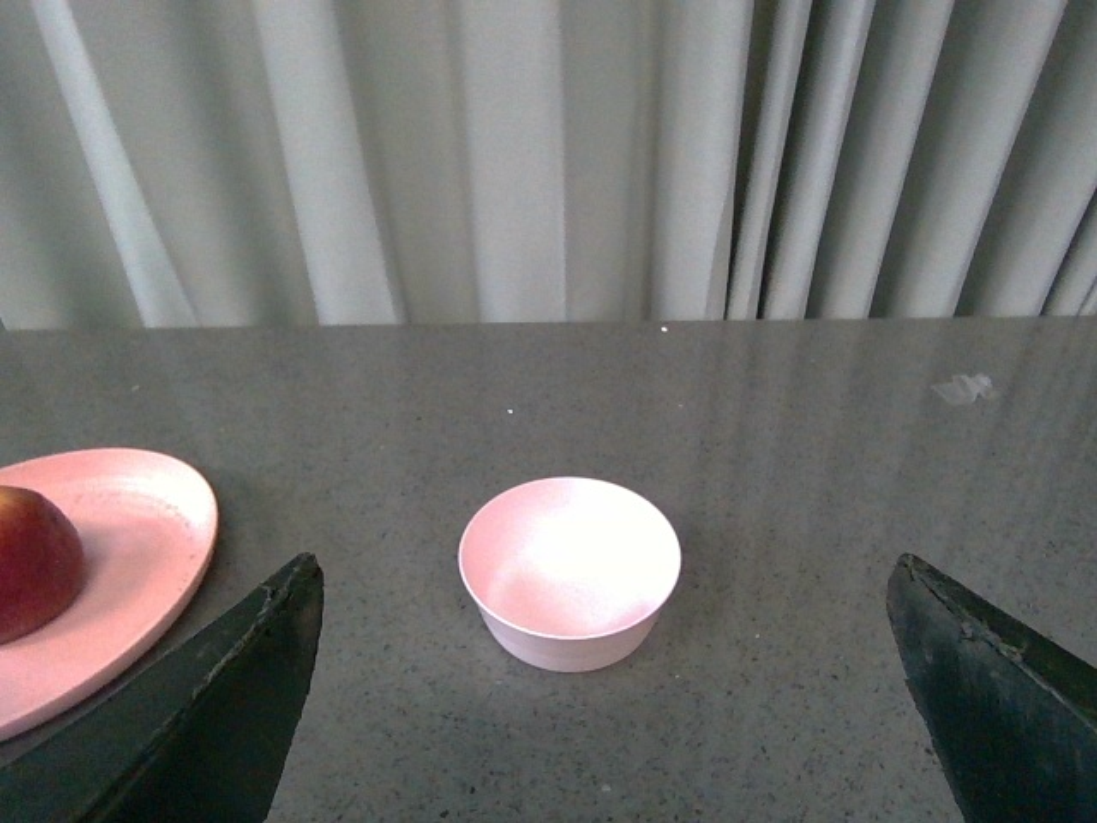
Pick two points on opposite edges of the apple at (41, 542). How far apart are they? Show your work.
Physical span ≈ 7.1 cm
Endpoints: (41, 496), (41, 624)
Span in pixels = 624 - 496 = 128 px
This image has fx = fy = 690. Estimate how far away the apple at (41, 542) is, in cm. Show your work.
Distance = focal length × physical span / span in pixels = 690 × 7.1 / 128 = 38.3 cm
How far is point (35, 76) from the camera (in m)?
0.599
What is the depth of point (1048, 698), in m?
0.071
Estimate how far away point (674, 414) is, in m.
0.568
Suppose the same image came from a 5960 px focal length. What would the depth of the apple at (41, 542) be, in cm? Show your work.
Distance = focal length × physical span / span in pixels = 5960 × 7.1 / 128 = 330.6 cm
